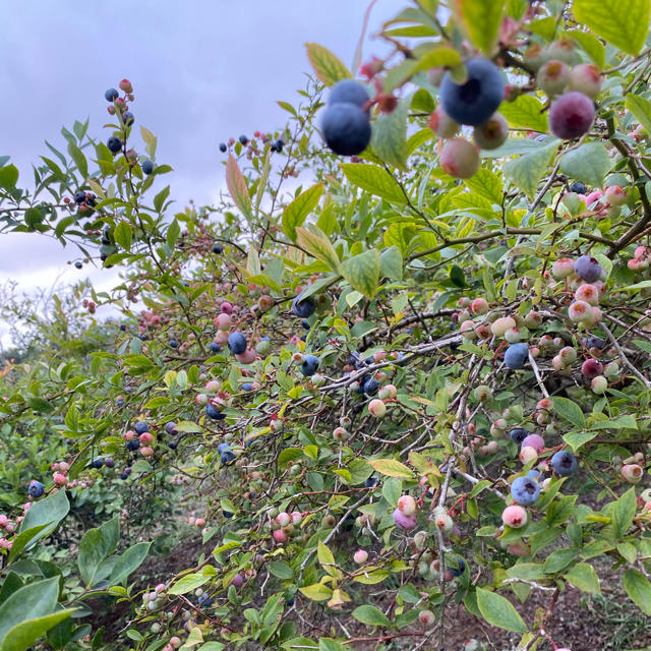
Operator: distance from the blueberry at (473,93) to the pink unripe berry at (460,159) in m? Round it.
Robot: Around 0.03 meters.
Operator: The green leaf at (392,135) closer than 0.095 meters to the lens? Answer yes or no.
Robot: no
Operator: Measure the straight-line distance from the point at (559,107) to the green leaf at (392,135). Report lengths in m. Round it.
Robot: Just about 0.04 meters.
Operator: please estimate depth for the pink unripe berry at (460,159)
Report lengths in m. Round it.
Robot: Close to 0.14 meters.
